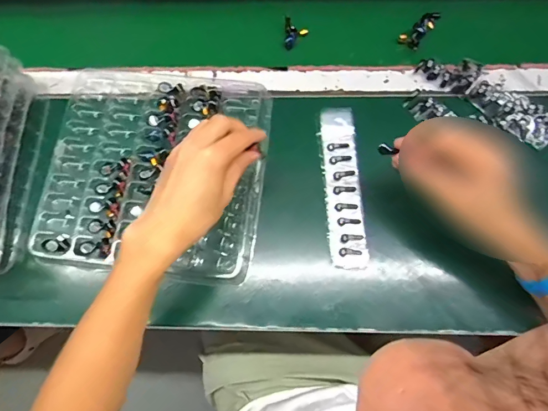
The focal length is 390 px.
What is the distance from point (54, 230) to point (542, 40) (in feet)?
3.132

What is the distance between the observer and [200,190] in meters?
0.343

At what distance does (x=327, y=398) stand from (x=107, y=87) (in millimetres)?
530

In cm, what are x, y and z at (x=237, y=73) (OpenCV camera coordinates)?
(-5.0, -18.2, 53.7)

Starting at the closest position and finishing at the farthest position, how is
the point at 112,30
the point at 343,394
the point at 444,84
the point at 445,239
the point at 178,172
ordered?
the point at 178,172, the point at 445,239, the point at 444,84, the point at 343,394, the point at 112,30

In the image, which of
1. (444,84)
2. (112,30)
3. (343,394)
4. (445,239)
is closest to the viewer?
(445,239)

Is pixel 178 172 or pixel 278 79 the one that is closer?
pixel 178 172

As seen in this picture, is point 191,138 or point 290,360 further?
point 290,360

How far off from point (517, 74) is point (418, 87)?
0.128m

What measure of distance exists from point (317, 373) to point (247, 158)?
0.374m

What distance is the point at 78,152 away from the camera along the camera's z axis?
0.491 meters

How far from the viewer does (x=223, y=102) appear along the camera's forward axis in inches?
19.56

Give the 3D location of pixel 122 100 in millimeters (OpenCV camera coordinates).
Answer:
(-199, -138, 513)

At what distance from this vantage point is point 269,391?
0.593m

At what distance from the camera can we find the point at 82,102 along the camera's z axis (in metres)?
0.510

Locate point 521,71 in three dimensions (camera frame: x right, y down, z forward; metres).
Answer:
(0.323, -0.175, 0.512)

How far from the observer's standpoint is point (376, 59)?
53.3 centimetres

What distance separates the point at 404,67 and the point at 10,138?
51.8cm

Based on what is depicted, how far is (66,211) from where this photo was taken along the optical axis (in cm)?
46.8

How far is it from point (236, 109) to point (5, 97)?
27.9cm

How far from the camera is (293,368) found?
60.0cm

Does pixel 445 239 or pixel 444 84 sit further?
pixel 444 84

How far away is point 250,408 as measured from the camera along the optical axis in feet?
1.947
